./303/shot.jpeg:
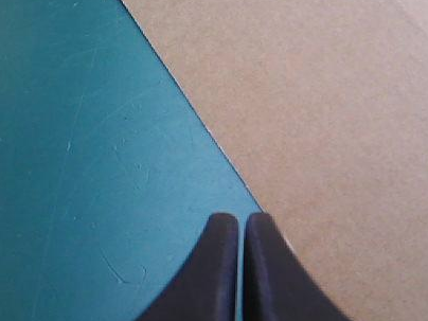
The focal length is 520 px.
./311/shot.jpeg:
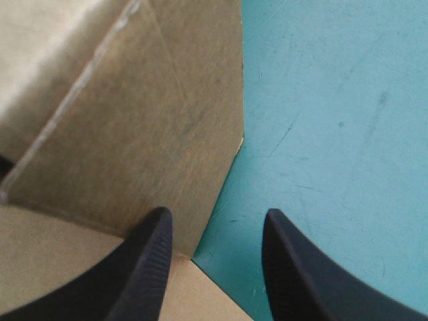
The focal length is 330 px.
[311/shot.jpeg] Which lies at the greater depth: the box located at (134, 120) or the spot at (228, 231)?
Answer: the spot at (228, 231)
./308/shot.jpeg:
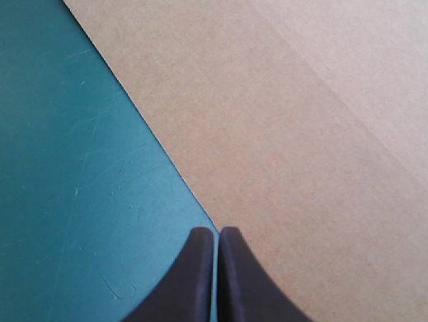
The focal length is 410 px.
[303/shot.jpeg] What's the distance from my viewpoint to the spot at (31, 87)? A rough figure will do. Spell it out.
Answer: twenty-five centimetres
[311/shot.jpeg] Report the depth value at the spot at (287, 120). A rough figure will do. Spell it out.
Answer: twenty-five centimetres
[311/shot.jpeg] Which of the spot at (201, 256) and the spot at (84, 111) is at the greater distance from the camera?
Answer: the spot at (201, 256)
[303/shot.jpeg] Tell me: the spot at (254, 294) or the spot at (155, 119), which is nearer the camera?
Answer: the spot at (254, 294)
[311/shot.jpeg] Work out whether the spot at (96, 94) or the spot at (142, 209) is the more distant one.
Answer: the spot at (142, 209)
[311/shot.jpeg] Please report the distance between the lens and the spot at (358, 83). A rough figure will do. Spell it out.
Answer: twenty-five centimetres
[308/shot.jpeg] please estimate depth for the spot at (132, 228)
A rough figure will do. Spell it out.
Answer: twenty-three centimetres
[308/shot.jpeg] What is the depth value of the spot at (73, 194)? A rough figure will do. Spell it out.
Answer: twenty-four centimetres
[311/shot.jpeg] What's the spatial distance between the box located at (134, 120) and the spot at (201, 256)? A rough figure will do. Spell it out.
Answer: seventeen centimetres
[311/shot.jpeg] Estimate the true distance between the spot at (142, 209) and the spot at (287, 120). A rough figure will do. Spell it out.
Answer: seventeen centimetres
